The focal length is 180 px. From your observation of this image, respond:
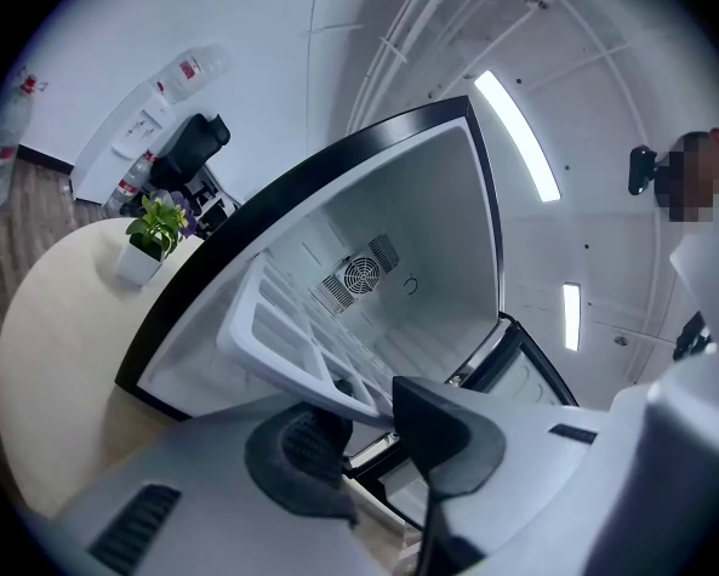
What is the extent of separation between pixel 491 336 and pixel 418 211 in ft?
0.98

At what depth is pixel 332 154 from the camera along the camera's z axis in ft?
0.36

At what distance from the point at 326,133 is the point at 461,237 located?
3.99 meters

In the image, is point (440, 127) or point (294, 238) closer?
point (440, 127)

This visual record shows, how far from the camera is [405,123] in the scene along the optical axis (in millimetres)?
116

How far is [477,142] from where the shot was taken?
0.15 metres

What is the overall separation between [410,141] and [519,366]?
0.43 metres

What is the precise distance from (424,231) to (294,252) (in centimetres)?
25.8

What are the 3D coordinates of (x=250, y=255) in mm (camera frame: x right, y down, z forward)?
(-81, -24, 124)

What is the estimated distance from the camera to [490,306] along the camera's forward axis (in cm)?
31.9

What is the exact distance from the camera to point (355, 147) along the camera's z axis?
112 millimetres

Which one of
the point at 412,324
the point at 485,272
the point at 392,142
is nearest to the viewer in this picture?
the point at 392,142

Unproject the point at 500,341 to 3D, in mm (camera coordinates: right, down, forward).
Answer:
(288, 110, 309)

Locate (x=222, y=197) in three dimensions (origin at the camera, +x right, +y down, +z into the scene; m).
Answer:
(-1.525, -1.007, 1.666)

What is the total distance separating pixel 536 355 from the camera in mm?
277

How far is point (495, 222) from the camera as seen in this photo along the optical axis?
20.9 centimetres

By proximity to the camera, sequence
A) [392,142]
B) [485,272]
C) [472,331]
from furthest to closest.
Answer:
[472,331]
[485,272]
[392,142]

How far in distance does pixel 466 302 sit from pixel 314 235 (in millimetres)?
365

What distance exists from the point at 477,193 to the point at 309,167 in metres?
0.20

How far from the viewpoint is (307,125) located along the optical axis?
2337mm

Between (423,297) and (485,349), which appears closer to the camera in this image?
(485,349)

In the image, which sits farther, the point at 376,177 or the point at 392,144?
the point at 376,177

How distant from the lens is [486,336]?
32.9cm
